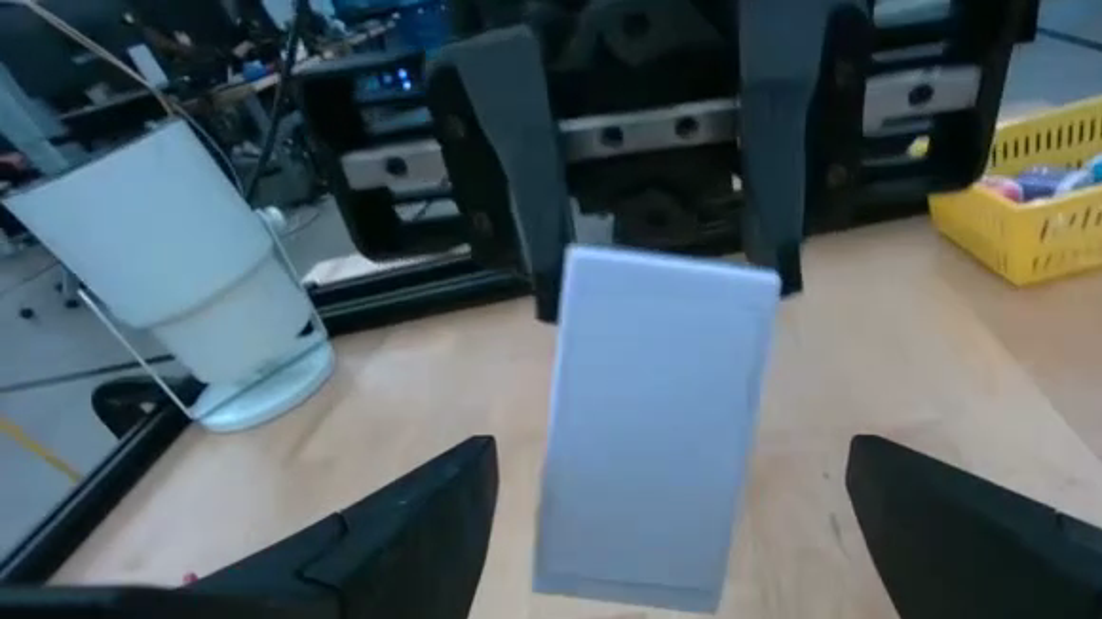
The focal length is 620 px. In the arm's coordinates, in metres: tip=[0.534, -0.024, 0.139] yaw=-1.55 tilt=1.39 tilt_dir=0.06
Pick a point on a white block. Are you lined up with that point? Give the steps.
White block: pixel (665, 333)
Where the gripper would land if it went straight down: (669, 455)
Offset right in the image ≈ 0.004 m
Offset up in the image ≈ 0.002 m
Image right, in the arm's axes = (cos(yaw), sin(yaw)) = (cos(-1.55), sin(-1.55)) = (0.021, -1.000)
Image up, in the arm's axes = (-sin(yaw), cos(yaw)) = (1.000, 0.021)
Move = offset right · image right + offset up · image up = 0.004 · (0.021, -1.000) + 0.002 · (1.000, 0.021) = (0.002, -0.004) m
Target = tip + move = (0.534, -0.024) + (0.002, -0.004) = (0.536, -0.028) m
Distance to move = √(0.002² + (-0.004)²) = 0.004 m
Lined up (within 0.02 m)? 0.004 < 0.02, so yes
